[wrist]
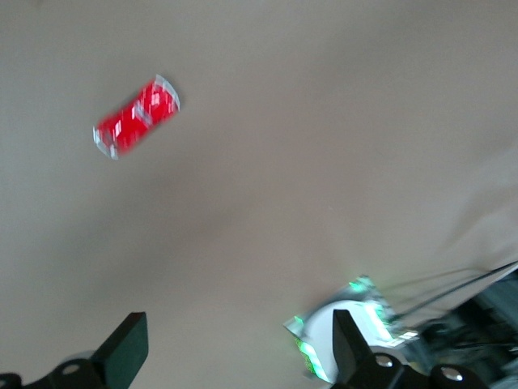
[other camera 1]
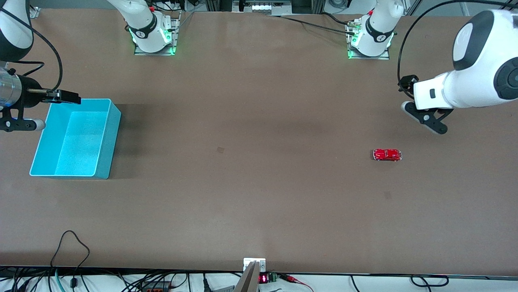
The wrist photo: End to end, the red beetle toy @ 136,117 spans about 12.7 centimeters.
